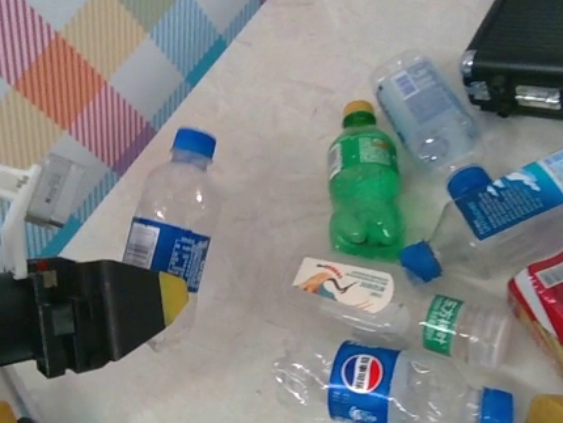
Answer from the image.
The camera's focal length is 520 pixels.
Find the depth of the point at [486, 111]. A rough figure will do. Don't use digits.
=> four hundred sixty-eight millimetres
need distance the point at [166, 125] to the point at [390, 102]
A rough figure will do. Don't use digits.
=> three hundred fifty-two millimetres
What distance separates the point at [481, 87] from the camera? A rough figure will do. Don't use digits.
=> four hundred thirty-five millimetres
Nearer to camera: the point at [407, 181], or the point at [166, 125]?
=> the point at [407, 181]
What's the depth to the point at [76, 176]? A rough figure will do. Don't use digits.
=> three hundred twenty millimetres
